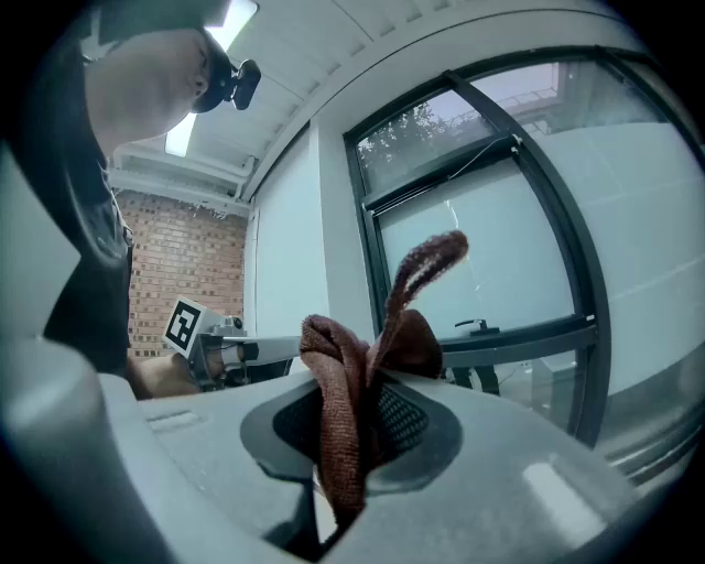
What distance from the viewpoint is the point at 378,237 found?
919 mm

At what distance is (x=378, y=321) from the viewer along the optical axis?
81.8cm

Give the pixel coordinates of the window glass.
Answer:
(485, 264)

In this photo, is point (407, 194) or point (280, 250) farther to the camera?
point (280, 250)

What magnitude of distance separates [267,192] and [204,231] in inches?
32.22

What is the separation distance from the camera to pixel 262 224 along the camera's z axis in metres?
1.40

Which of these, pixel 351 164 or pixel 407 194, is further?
pixel 351 164

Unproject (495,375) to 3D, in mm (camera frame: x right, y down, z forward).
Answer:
(513, 342, 452)

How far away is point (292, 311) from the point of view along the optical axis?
0.88 m

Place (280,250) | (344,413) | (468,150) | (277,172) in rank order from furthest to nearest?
(277,172), (280,250), (468,150), (344,413)

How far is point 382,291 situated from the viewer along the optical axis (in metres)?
0.83

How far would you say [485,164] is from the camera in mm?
579

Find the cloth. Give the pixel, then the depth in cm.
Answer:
(358, 384), 8.4 cm

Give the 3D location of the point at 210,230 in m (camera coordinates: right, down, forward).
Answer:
(-1.574, -0.557, 1.454)

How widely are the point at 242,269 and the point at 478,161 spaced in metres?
2.16

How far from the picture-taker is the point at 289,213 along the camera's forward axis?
1057mm

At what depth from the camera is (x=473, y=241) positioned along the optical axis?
63.9cm

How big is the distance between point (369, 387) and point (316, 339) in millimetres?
42

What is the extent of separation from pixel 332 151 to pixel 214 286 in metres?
1.63
